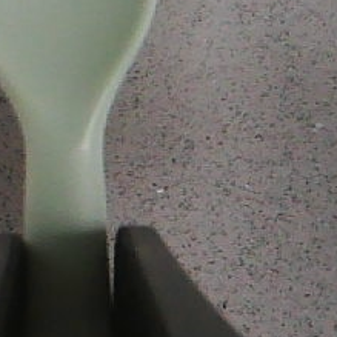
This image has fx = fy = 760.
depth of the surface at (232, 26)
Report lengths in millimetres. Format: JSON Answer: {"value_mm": 476}
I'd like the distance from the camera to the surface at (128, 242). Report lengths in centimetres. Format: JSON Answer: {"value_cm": 11}
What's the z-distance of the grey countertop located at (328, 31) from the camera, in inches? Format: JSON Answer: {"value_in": 19}
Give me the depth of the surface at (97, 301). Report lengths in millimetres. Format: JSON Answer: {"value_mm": 115}
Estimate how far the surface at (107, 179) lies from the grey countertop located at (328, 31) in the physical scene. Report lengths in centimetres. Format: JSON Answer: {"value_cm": 17}
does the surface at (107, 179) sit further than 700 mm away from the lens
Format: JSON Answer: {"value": false}
